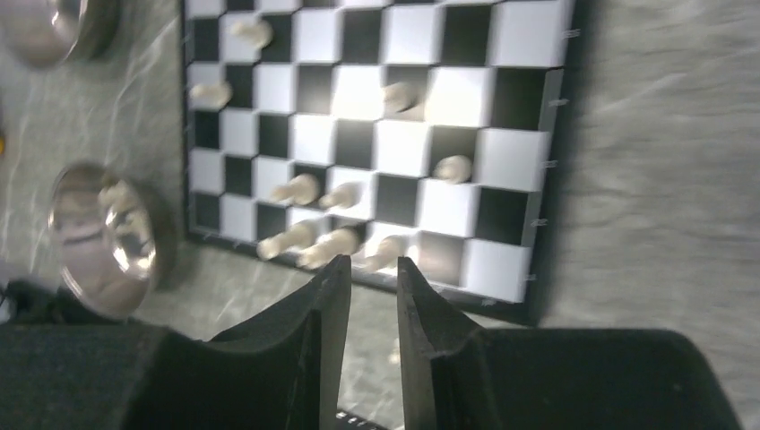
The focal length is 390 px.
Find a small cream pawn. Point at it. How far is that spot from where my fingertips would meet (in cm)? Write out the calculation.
Where the fingertips would meet: pixel (372, 262), depth ≈ 14.9 cm
Small cream pawn: pixel (454, 166), depth ≈ 22.2 cm
Ahead = object depth - fingertip depth = 22.2 - 14.9 = 7.3 cm
Right of the fingertips ≈ 4.4 cm
Down from the fingertips ≈ -4.5 cm
Total distance = √(ahead² + right² + down²) = √(7.3² + 4.4² + (-4.5)²) = 9.6 cm
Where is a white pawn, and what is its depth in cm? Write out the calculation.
Pixel: (299, 236)
Edges: (257, 252), (315, 229)
Span in pixels = √((315 - 257)² + (252 - 229)²) = 62 px
True span ≈ 4.1 cm
Distance = focal length × true span / span in pixels = 390 × 4.1 / 62 = 25.8 cm
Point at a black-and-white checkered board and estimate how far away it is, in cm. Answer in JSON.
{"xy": [476, 51], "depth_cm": 20.9}
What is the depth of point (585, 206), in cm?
21.6
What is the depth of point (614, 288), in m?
0.216
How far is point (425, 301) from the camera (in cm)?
9.5
